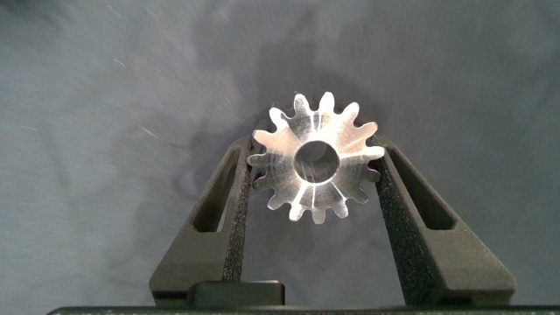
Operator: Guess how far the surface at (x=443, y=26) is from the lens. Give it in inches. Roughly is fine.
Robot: around 6 inches
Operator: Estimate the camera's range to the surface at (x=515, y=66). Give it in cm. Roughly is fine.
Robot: around 16 centimetres
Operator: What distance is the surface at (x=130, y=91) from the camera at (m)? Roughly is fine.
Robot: around 0.15 metres
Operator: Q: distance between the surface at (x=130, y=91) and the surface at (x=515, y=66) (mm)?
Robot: around 212 millimetres
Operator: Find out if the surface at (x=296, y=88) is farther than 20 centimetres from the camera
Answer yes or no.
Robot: no
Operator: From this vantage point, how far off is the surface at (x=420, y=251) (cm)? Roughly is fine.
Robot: around 7 centimetres
